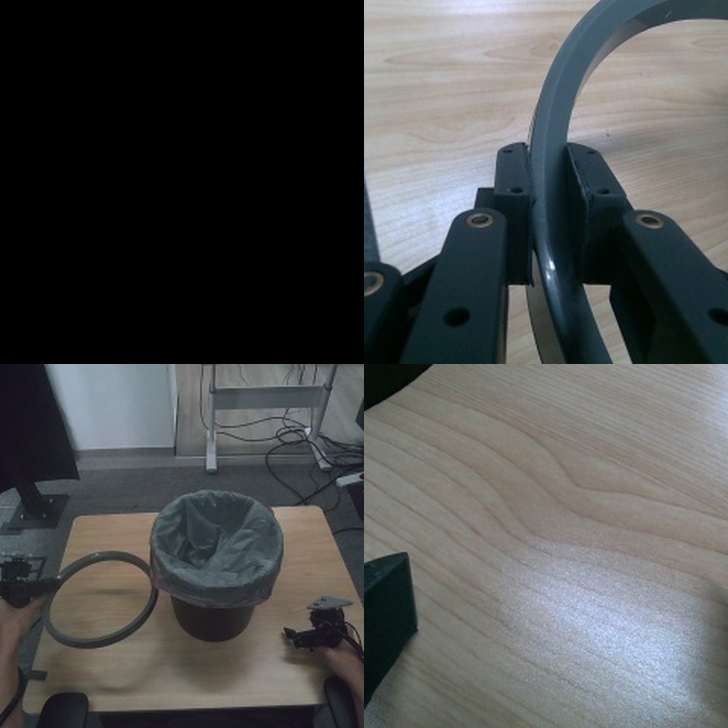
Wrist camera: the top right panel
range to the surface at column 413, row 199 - 8.1in.
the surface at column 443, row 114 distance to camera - 9.1in.
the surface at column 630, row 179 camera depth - 10.3in.
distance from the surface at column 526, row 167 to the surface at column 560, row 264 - 1.1in.
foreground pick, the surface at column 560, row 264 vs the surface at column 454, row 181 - The surface at column 560, row 264.
